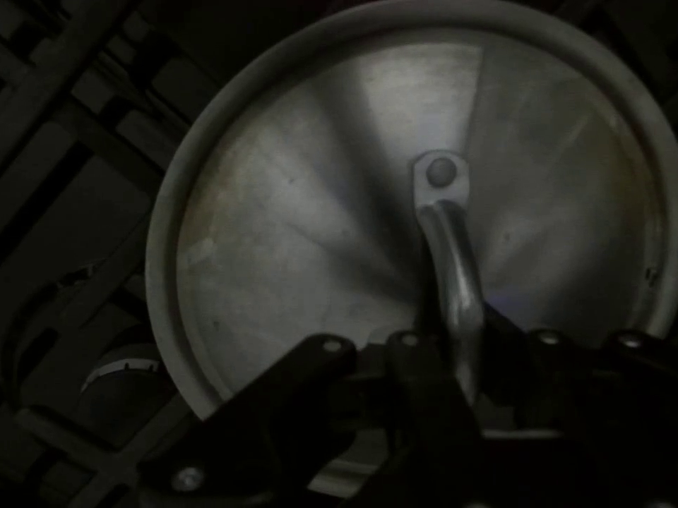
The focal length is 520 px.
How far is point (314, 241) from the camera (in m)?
0.18
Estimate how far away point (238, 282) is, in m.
0.18
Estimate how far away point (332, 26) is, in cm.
15.2
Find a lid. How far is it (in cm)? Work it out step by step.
Pixel: (476, 80)
Edges: (149, 235), (674, 140)
Apparent size = √((674 − 149)² + (235 − 140)²) = 534 px
True size ≈ 17.3 cm
Distance from the camera = focal length × true size ÷ apparent size = 520 × 17.3 ÷ 534 = 16.8 cm
